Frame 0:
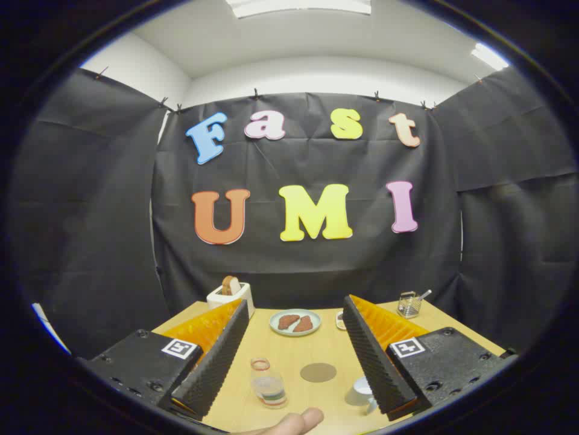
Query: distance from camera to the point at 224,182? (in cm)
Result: 98.0
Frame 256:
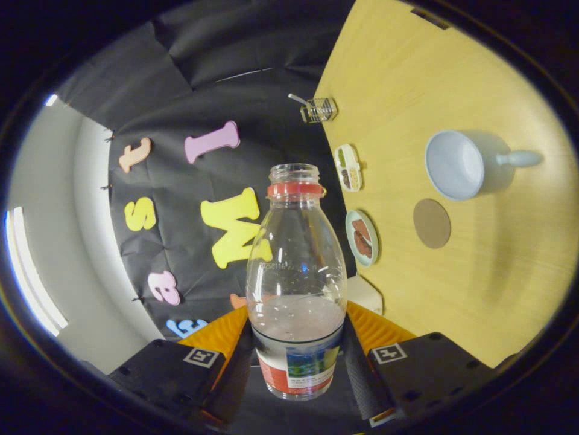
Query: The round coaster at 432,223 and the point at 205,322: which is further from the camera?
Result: point at 205,322
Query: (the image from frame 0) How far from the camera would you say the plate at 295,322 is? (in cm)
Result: 66.7
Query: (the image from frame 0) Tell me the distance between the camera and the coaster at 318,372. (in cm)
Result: 35.8
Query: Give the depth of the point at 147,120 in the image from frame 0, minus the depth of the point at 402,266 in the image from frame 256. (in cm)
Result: 43.5
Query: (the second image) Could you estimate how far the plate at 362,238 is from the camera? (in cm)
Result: 56.7
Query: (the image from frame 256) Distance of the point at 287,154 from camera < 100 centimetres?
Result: Yes
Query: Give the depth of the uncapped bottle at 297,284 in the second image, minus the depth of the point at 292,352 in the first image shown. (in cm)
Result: -37.6
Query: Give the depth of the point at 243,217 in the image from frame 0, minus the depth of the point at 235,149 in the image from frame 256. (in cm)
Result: 12.6
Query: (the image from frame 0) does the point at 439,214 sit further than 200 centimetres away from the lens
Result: No
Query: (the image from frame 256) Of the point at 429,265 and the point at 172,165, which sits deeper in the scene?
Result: point at 172,165
